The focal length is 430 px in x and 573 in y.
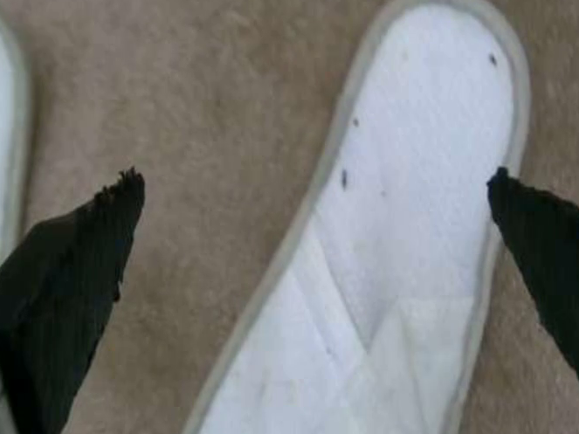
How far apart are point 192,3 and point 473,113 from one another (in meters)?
0.164

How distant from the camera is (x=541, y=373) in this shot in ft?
0.652

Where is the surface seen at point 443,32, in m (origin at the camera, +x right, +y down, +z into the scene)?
(0.075, -0.068, 0.205)

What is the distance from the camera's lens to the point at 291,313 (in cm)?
21.1

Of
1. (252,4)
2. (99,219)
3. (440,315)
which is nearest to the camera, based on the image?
(99,219)

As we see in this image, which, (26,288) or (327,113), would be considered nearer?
(26,288)

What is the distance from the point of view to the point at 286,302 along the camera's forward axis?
0.212 metres

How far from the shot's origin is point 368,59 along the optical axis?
213mm

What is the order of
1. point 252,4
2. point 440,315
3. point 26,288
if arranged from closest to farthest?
point 26,288 < point 440,315 < point 252,4

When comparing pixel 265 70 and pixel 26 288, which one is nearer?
pixel 26 288

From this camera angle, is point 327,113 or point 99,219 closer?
point 99,219

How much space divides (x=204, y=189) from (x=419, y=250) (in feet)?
0.377

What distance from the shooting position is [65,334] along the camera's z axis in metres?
0.083

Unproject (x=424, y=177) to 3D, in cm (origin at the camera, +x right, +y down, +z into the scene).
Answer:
(6.5, -1.4, 20.3)

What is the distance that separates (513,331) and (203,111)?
181 mm

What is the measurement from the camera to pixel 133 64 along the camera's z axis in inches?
9.85

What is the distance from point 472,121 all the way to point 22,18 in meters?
0.274

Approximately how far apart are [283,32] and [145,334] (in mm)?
146

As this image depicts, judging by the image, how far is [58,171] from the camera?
249mm

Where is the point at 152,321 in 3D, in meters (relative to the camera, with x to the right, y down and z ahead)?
(-0.073, 0.042, 0.229)

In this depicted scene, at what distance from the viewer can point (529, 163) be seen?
21.1 centimetres

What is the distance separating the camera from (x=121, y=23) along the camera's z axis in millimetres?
255

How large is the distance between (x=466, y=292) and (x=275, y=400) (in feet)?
0.322
